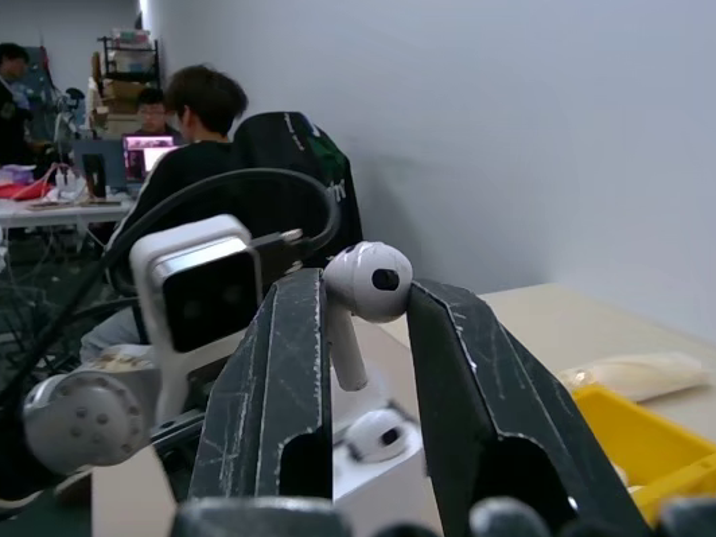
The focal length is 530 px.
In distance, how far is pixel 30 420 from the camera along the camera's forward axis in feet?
0.904

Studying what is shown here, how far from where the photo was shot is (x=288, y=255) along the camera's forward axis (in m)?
0.239

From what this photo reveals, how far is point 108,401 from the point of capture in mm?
273

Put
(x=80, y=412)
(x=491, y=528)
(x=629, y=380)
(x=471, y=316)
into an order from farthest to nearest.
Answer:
1. (x=629, y=380)
2. (x=80, y=412)
3. (x=471, y=316)
4. (x=491, y=528)

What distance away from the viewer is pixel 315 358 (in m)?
0.068

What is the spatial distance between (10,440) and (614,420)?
1.451 feet

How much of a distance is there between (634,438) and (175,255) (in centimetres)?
40.6

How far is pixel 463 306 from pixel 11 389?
0.284 metres

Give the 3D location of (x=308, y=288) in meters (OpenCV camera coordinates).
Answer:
(-0.008, 0.003, 0.087)

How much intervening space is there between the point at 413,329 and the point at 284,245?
15.0 centimetres

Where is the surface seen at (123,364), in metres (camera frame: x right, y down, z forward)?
(-0.125, 0.051, 0.278)

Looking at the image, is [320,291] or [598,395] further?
[598,395]

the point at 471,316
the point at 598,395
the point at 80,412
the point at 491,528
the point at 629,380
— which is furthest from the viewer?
the point at 629,380

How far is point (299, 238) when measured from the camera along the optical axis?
0.797ft

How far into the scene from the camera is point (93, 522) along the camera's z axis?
15.43 inches

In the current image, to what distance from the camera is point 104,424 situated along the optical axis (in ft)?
0.902

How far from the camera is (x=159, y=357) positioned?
0.731 feet

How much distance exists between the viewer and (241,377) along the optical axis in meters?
0.066

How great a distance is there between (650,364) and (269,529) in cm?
65.0

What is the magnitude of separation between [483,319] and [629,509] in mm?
28

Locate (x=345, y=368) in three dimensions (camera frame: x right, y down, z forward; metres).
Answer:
(-0.003, 0.022, 0.117)

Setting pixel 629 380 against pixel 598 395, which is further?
pixel 629 380

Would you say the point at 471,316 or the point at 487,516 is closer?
the point at 487,516
